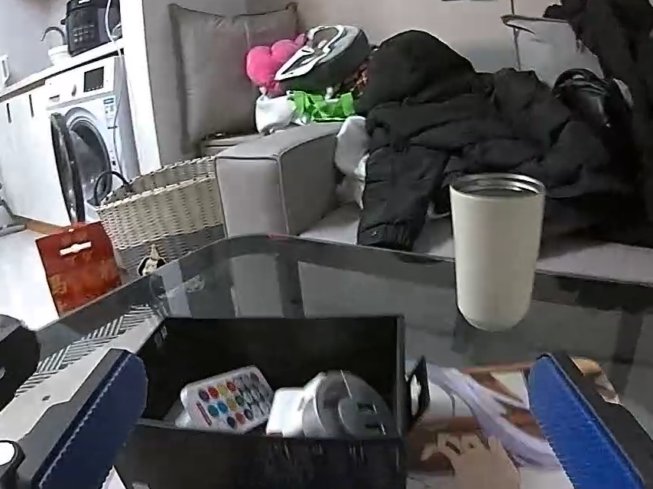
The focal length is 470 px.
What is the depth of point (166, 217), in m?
1.180
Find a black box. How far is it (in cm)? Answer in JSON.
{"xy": [326, 479], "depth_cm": 21.3}
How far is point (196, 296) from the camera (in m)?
0.574
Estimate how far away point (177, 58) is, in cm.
145.3
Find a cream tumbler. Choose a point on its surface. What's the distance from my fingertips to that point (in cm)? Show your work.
Where the fingertips would meet: at (342, 354), depth ~ 12.9 cm
Cream tumbler: at (496, 210), depth ~ 36.1 cm
Forward = object depth - fingertip depth = 36.1 - 12.9 = 23.2 cm
Right of the fingertips ~ 12.6 cm
Down from the fingertips ~ -4.8 cm
Total distance = sqrt(forward**2 + right**2 + down**2) = sqrt(23.2**2 + 12.6**2 + (-4.8)**2) = 26.8 cm
